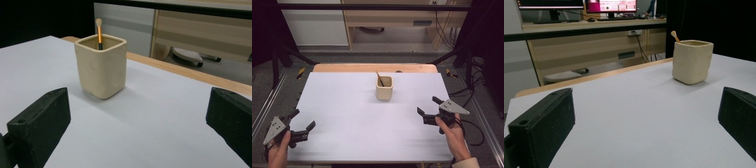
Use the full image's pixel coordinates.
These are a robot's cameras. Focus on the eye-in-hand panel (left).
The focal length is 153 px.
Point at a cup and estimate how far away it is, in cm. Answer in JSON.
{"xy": [101, 65], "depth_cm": 25.8}
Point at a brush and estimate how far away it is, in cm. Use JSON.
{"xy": [99, 32], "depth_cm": 30.5}
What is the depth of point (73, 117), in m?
0.27
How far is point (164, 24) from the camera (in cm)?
138.0
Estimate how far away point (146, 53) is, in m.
1.60
